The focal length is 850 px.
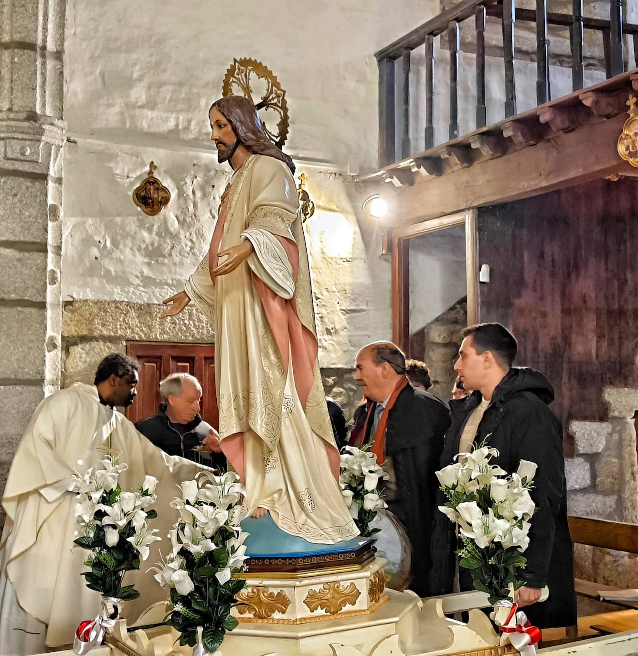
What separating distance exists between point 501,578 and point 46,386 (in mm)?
3873

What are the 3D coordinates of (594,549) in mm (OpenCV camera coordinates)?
(2285, 1841, 7082)

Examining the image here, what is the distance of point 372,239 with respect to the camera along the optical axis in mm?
7855

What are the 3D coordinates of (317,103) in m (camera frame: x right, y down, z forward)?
(-0.01, -2.01, 7.63)

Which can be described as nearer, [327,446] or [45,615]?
[327,446]

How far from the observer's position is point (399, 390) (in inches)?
174

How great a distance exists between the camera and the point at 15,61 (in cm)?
557

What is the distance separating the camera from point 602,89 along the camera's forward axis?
5312 mm

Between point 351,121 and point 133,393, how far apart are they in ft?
12.8

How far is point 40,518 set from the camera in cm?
446

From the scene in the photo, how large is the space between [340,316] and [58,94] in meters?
3.08

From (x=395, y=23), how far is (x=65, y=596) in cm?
595

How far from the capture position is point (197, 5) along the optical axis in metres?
7.13

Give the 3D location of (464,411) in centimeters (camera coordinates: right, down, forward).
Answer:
(68, 39, 397)

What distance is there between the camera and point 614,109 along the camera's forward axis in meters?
5.40

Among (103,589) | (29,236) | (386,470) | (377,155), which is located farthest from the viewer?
(377,155)

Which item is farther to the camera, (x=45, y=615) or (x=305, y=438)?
(x=45, y=615)

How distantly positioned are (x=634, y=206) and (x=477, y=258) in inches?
66.2

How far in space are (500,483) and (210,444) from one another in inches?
109

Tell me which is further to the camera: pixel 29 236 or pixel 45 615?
pixel 29 236

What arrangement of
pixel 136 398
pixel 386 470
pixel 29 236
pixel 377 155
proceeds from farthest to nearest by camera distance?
pixel 377 155 → pixel 136 398 → pixel 29 236 → pixel 386 470

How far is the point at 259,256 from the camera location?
9.68ft

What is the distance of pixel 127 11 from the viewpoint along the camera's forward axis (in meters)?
6.83
